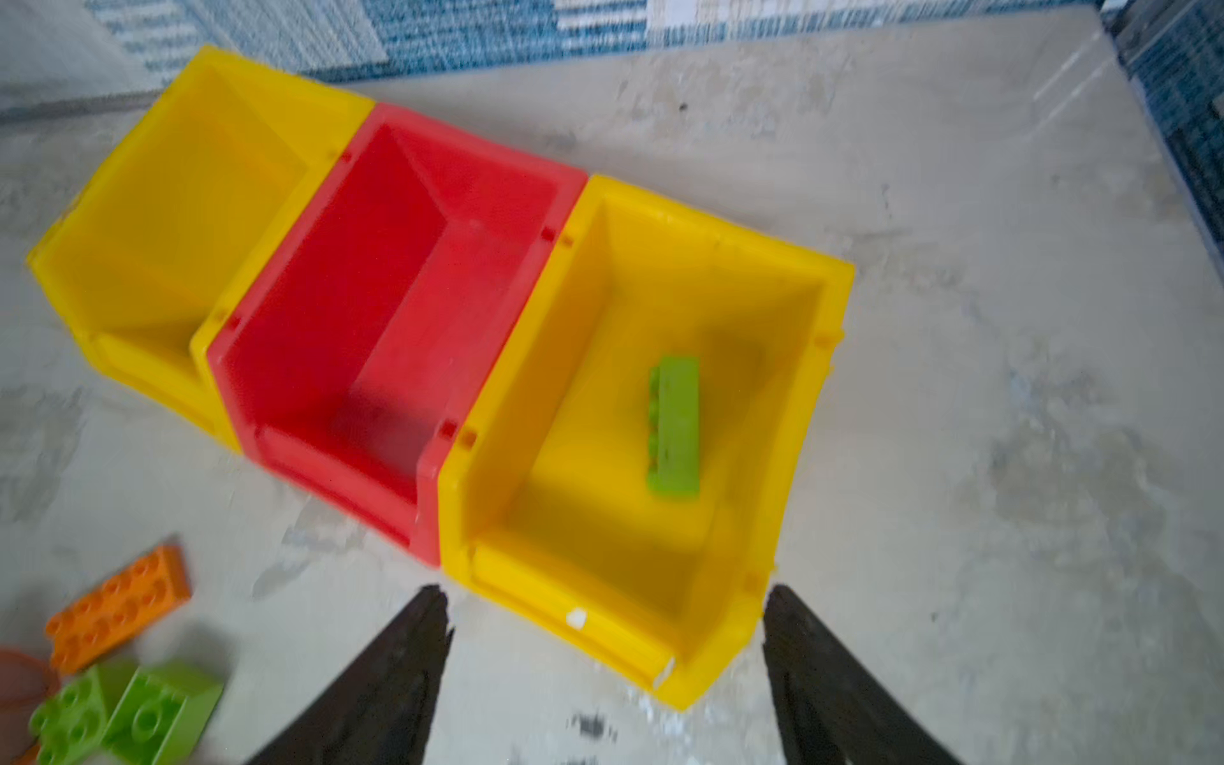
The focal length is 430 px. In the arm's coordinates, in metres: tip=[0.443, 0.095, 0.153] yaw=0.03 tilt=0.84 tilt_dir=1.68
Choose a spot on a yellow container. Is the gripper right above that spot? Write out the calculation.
Yellow container: pixel (635, 572)
Going straight down, the gripper lands at: (625, 586)
Offset right in the picture ≈ 0.005 m
Offset up in the picture ≈ 0.006 m
Picture right, in the arm's axes = (cos(yaw), sin(yaw)) = (cos(0.03), sin(0.03)) = (1.000, 0.030)
Picture up, in the arm's axes = (-sin(yaw), cos(yaw)) = (-0.030, 1.000)
Move = offset right × picture right + offset up × picture up = 0.005 × (1.000, 0.030) + 0.006 × (-0.030, 1.000) = (0.005, 0.006) m
Target = tip + move = (0.443, 0.095) + (0.005, 0.006) = (0.448, 0.101) m
Length of the move = √(0.005² + 0.006²) = 0.008 m
Lined up (within 0.02 m)? 0.008 < 0.02, so yes
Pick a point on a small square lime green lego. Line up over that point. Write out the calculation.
Small square lime green lego: pixel (155, 728)
Going straight down, the gripper lands at: (625, 586)
Offset right in the picture ≈ -0.221 m
Offset up in the picture ≈ -0.055 m
Picture right, in the arm's axes = (cos(yaw), sin(yaw)) = (cos(0.03), sin(0.03)) = (1.000, 0.030)
Picture up, in the arm's axes = (-sin(yaw), cos(yaw)) = (-0.030, 1.000)
Move = offset right × picture right + offset up × picture up = -0.221 × (1.000, 0.030) + (-0.055) × (-0.030, 1.000) = (-0.219, -0.062) m
Target = tip + move = (0.443, 0.095) + (-0.219, -0.062) = (0.224, 0.033) m
Length of the move = √((-0.219)² + (-0.062)²) = 0.228 m
Lined up already (within 0.02 m)? 0.228 ≥ 0.02, so no
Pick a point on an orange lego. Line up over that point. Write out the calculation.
Orange lego: pixel (146, 591)
Going straight down, the gripper lands at: (625, 586)
Offset right in the picture ≈ -0.251 m
Offset up in the picture ≈ 0.000 m
Picture right, in the arm's axes = (cos(yaw), sin(yaw)) = (cos(0.03), sin(0.03)) = (1.000, 0.030)
Picture up, in the arm's axes = (-sin(yaw), cos(yaw)) = (-0.030, 1.000)
Move = offset right × picture right + offset up × picture up = -0.251 × (1.000, 0.030) + 0.000 × (-0.030, 1.000) = (-0.251, -0.008) m
Target = tip + move = (0.443, 0.095) + (-0.251, -0.008) = (0.192, 0.087) m
Length of the move = √((-0.251)² + (-0.008)²) = 0.251 m
Lined up already (within 0.02 m)? 0.251 ≥ 0.02, so no
